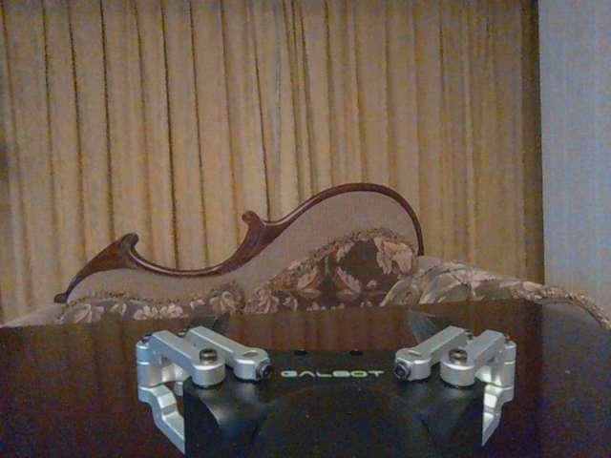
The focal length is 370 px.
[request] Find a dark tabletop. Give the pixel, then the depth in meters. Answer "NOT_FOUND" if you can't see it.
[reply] 87,383, 0.37m
